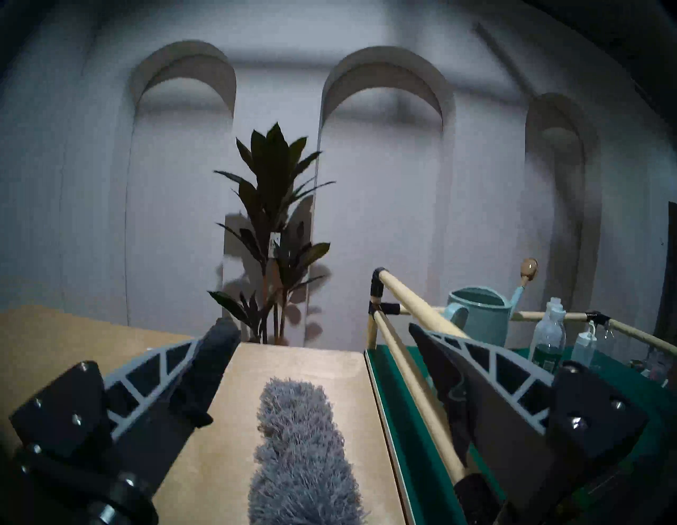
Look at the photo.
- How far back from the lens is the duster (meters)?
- 0.28 m.
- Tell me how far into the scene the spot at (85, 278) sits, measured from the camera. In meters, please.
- 1.42 m.
